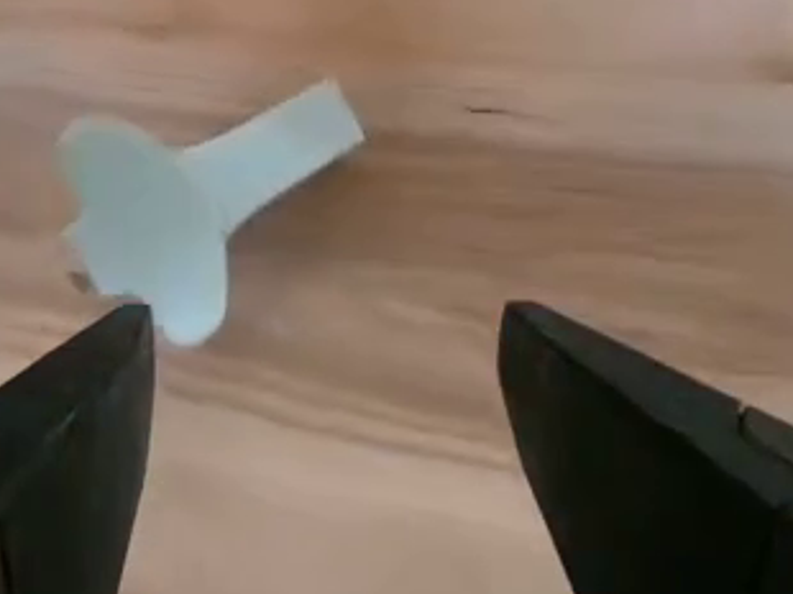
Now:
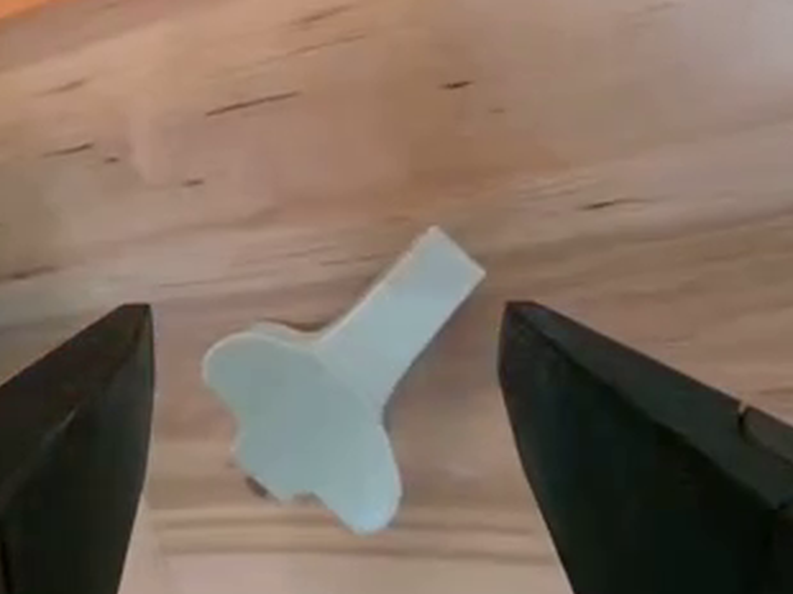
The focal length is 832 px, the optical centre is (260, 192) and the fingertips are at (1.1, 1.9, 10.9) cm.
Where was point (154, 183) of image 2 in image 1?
out of view
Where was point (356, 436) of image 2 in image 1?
[200, 248]
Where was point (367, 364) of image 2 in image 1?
[228, 184]
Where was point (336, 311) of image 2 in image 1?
[208, 133]
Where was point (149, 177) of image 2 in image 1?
out of view
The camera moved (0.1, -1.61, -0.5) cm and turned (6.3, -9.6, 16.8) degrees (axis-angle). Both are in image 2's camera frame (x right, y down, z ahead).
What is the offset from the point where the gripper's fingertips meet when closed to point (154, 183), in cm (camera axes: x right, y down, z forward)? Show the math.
In image 1: out of view, so can't triangulate
Depth by eye ≈ 17.7 cm
Right of the camera = (x - centre x) × depth / focal length = (154 - 260) × 17.7 / 832 = -2.3 cm
Down from the camera = (y - centre y) × depth / focal length = (183 - 192) × 17.7 / 832 = -0.2 cm
From the fingertips = (right, down, depth) - fingertips = (-2.3, -0.2, 17.7) - (1.1, 1.9, 10.9) = (-3.4, -2.1, 6.8) cm
Is that point where the fingertips would close? no
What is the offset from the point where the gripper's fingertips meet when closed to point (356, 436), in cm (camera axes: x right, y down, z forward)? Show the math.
In image 1: (200, 248)
Lens distortion: small
With the camera's turn undone = (200, 248) rotated by (-6.3, 9.6, -16.8) degrees = (371, 335)
Disparity in y = 335 - 436 = -101 px
Pixels from centre = 335 - 192 = 143 px
Depth = (focal length × move down - pixels from centre × move ahead) / disparity = (832 × (-1.61) - 143 × (-0.5)) / (-101) = (-1339.52 - (-71.5)) / (-101) = -1268.02 / (-101) = 12.6 cm
Right of the camera = (x - centre x) × depth / focal length = (356 - 260) × 12.6 / 832 = 1.5 cm
Down from the camera = (y - centre y) × depth / focal length = (436 - 192) × 12.6 / 832 = 3.7 cm
From the fingertips = (right, down, depth) - fingertips = (1.5, 3.7, 12.6) - (1.1, 1.9, 10.9) = (0.4, 1.8, 1.7) cm
Is that point where the fingertips would close? no
